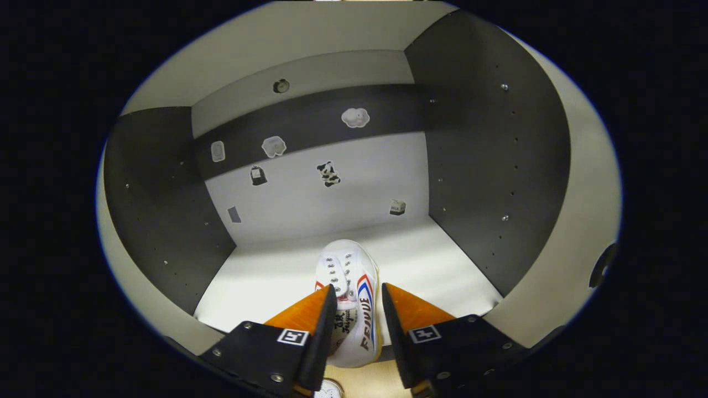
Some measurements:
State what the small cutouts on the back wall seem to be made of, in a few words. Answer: Paper or sticker material
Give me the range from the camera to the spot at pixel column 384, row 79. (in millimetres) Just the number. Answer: 243
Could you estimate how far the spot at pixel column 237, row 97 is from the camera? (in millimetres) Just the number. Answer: 224
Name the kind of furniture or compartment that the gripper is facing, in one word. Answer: Shelf
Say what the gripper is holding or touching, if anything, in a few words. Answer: A white sneaker
